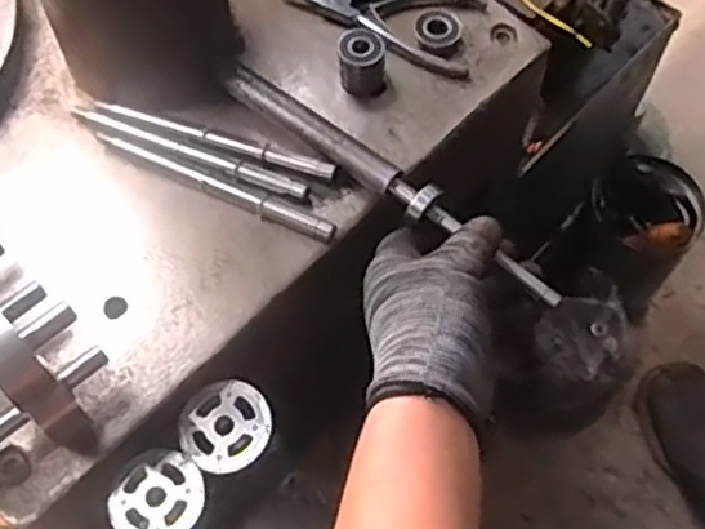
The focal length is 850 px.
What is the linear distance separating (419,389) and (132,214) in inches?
8.91

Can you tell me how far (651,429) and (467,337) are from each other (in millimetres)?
568

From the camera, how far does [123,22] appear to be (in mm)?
502

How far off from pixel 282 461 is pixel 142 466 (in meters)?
0.27

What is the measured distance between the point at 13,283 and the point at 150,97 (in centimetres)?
14.1

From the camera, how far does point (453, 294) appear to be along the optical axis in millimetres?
435

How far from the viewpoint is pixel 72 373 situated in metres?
0.45

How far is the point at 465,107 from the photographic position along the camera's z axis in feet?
1.87

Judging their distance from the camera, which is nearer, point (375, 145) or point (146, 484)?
point (146, 484)

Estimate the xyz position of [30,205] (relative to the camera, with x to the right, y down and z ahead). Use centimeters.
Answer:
(-19.8, -3.6, 53.5)

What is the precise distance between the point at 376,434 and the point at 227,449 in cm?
12.2

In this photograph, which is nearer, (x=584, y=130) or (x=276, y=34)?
(x=276, y=34)

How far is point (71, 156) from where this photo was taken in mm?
548

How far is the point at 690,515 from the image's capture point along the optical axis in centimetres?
87.3

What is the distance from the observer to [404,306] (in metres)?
0.44

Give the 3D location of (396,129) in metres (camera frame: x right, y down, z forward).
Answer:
(0.029, -0.089, 0.563)

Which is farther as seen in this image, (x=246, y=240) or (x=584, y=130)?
(x=584, y=130)

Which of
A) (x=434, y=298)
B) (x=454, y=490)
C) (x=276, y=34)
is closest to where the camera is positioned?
(x=454, y=490)

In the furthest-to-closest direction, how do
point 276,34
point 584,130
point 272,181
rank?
1. point 584,130
2. point 276,34
3. point 272,181

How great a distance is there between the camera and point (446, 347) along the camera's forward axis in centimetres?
42.0

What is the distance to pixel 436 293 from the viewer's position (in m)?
0.44

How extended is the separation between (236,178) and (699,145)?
2.601ft

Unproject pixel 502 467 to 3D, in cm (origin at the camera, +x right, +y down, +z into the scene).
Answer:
(15.8, 21.5, 89.8)
